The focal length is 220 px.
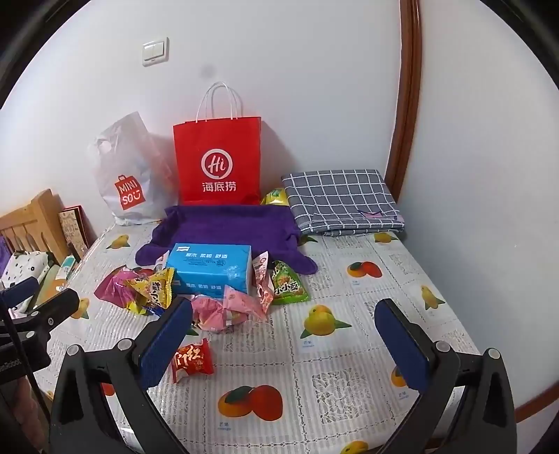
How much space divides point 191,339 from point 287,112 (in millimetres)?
610

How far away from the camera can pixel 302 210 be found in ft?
1.806

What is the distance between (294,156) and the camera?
2.097ft

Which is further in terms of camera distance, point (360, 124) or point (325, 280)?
point (360, 124)

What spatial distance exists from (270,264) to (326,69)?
569 millimetres

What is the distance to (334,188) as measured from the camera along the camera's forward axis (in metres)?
0.628

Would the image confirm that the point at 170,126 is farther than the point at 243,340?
Yes

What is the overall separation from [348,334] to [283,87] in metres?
0.624

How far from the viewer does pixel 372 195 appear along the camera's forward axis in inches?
24.87

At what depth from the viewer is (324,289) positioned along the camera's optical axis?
1.268 ft

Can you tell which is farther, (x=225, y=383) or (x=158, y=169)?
(x=158, y=169)

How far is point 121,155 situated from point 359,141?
705 millimetres

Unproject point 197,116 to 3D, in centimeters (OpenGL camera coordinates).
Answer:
(-25.2, 35.7, -52.1)

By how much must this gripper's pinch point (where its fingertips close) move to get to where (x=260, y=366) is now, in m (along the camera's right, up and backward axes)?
(-0.033, -0.141, -0.128)

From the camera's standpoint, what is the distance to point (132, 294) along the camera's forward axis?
0.294 m

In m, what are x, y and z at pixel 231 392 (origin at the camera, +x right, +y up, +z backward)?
(-0.069, -0.201, -0.222)

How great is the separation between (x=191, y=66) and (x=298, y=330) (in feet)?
2.301

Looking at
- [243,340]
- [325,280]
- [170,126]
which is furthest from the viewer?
[170,126]

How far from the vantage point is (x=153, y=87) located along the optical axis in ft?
1.420

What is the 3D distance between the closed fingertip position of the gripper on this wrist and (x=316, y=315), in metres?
0.235

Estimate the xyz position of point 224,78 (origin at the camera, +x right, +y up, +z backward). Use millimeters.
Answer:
(-168, 450, -466)

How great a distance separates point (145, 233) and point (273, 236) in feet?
1.171

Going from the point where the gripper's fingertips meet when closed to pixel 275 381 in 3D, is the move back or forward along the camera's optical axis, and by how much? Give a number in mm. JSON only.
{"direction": "forward", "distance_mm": 111}

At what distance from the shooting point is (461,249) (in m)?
0.426

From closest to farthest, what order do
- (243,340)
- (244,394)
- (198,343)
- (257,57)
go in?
(244,394), (198,343), (243,340), (257,57)

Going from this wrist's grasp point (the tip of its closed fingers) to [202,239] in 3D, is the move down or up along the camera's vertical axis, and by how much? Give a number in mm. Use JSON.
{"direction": "up", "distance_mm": 33}

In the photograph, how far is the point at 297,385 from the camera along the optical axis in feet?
0.777
